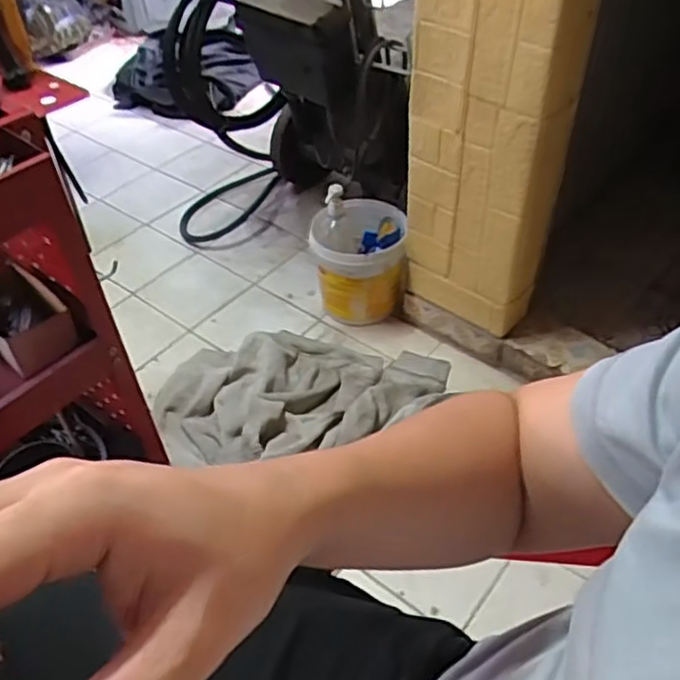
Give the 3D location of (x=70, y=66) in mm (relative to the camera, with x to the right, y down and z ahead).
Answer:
(-822, -834, 2046)

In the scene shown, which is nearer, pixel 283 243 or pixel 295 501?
pixel 295 501

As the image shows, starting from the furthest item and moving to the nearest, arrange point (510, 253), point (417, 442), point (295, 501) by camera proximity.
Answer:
point (510, 253), point (417, 442), point (295, 501)

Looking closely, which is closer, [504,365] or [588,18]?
[588,18]

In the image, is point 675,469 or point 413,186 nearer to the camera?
point 675,469

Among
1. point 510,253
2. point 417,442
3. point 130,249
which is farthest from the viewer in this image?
point 130,249

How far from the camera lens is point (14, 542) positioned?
16.4 centimetres

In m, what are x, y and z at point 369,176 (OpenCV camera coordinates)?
(0.061, -0.344, 1.417)

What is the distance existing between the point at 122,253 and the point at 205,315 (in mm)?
274

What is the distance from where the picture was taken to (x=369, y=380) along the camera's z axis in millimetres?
1254

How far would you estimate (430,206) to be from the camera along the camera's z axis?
1.17 m

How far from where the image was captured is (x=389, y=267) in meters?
1.26

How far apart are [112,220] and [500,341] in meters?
0.94

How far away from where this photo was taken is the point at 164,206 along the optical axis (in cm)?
170.2

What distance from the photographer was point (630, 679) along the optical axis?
8.39 inches

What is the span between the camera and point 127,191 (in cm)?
168.0

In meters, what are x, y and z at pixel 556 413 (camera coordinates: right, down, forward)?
(0.117, 0.040, 0.362)

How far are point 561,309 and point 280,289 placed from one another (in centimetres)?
58.4

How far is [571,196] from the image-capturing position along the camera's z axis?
147.5 cm

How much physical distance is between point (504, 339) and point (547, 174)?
32.6 centimetres

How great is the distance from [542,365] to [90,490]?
1116mm

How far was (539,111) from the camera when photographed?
933mm

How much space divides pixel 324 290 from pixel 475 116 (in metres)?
0.46
